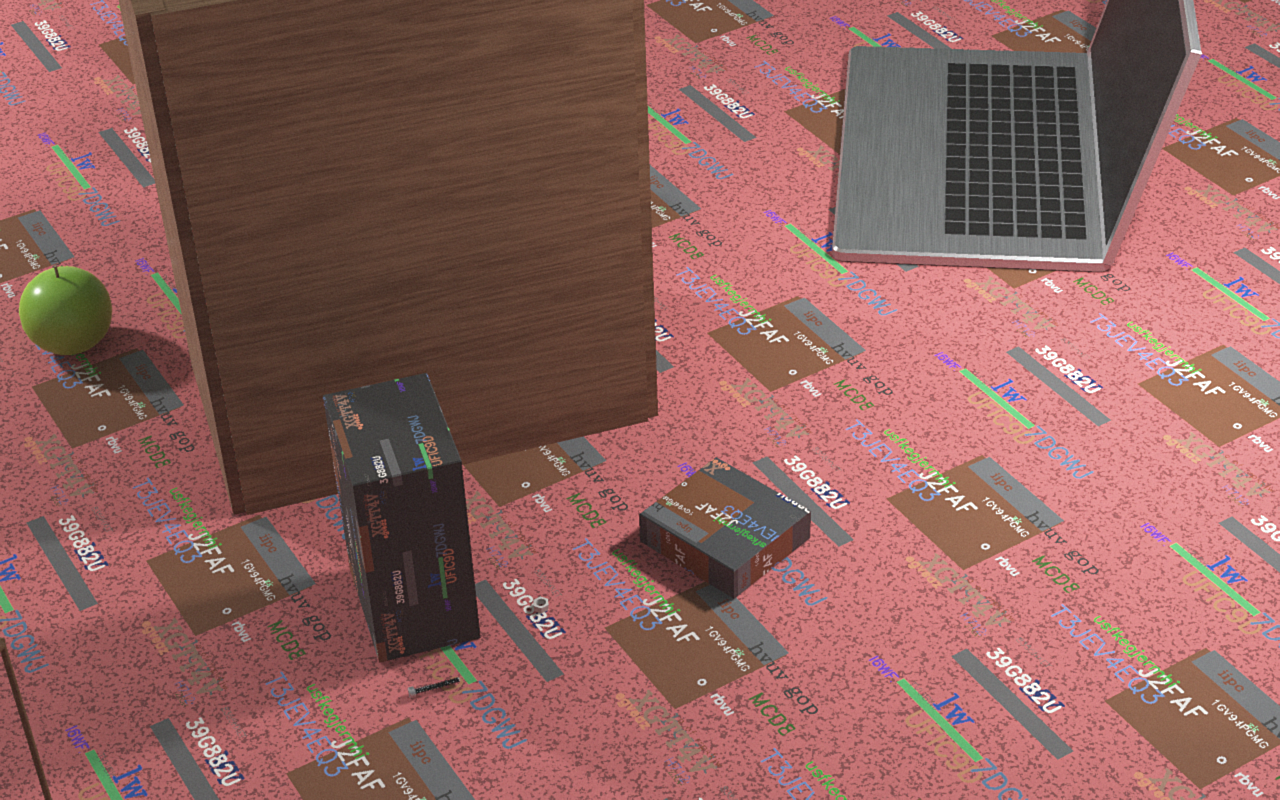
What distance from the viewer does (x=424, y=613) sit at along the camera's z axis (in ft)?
4.699

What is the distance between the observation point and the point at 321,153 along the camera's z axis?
140.6cm

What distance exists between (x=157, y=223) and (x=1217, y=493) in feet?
2.882

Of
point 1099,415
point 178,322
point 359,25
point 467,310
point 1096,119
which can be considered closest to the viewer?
point 359,25

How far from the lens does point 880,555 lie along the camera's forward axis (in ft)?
4.958

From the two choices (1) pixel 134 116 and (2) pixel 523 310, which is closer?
(2) pixel 523 310

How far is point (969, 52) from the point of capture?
1996 mm

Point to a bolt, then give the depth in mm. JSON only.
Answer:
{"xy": [426, 688], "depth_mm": 1421}

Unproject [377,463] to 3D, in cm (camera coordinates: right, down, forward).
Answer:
(-16.0, 3.9, 136.5)

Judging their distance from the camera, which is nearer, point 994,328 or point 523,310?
point 523,310

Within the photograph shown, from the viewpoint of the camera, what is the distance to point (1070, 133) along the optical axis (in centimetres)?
188.6

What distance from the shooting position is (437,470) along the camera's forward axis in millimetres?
1363

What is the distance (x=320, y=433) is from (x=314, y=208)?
183 millimetres

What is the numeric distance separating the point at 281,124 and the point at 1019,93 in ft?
2.580

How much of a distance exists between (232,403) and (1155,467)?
0.642m

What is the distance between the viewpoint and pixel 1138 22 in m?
1.810

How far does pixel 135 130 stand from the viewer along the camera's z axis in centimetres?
196.1

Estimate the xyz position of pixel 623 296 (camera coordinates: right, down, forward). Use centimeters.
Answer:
(-1.1, -7.2, 155.2)
